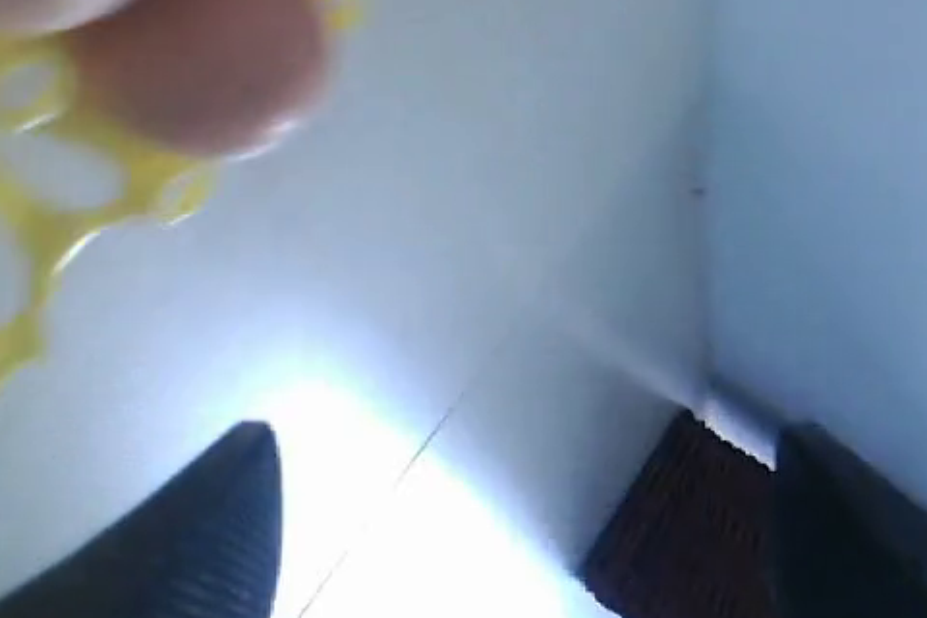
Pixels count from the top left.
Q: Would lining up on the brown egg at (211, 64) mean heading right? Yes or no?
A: no
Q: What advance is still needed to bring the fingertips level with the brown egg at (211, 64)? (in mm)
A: 69 mm
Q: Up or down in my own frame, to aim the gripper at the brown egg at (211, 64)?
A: up
